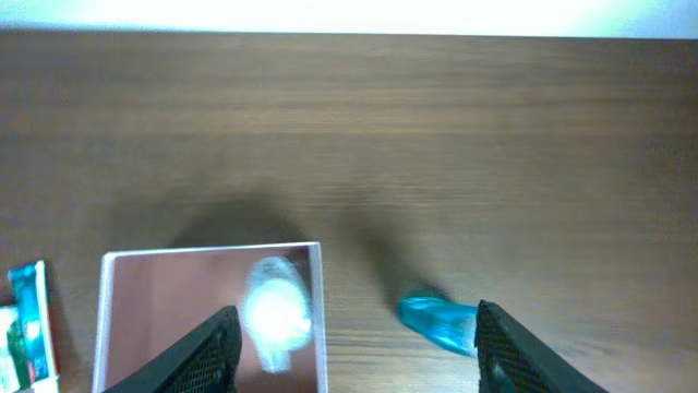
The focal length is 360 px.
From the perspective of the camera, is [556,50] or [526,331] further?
[556,50]

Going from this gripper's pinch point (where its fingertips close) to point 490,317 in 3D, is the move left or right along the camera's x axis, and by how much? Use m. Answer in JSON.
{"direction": "right", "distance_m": 0.036}

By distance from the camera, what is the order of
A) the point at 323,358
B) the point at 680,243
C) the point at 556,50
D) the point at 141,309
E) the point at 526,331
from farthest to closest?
the point at 556,50 > the point at 680,243 > the point at 141,309 > the point at 323,358 > the point at 526,331

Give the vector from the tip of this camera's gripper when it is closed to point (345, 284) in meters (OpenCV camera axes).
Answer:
(-0.001, 0.069, 0.318)

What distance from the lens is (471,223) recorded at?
0.435 metres

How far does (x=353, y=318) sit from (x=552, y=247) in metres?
0.259

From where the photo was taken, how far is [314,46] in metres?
0.479

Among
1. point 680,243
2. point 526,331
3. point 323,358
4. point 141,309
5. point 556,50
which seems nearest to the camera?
point 526,331

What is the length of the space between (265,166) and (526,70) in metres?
0.378

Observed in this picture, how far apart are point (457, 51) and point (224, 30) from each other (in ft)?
1.051

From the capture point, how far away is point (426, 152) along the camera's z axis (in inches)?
17.83

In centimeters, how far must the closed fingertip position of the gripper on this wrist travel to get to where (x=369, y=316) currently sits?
32.9

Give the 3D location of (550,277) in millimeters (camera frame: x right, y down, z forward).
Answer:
(247, 100, 425)

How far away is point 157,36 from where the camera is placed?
1.547ft

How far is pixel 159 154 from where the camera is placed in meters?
0.436

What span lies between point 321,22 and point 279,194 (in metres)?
0.236

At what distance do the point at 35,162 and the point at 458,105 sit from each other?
0.536 m

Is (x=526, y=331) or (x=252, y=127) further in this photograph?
(x=252, y=127)

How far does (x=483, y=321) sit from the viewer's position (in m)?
0.091

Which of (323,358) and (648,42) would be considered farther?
(648,42)

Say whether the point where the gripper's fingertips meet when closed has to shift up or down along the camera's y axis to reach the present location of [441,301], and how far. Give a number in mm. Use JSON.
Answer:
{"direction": "down", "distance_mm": 84}

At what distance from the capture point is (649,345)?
41.4 cm

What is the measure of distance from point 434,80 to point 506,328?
44.7 centimetres

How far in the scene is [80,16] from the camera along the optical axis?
446 mm

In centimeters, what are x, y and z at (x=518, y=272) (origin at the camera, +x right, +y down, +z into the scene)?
(20.8, 9.3, 42.5)

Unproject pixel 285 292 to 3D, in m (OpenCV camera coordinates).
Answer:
(-0.049, 0.078, 0.287)

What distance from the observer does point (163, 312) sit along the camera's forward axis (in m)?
0.396
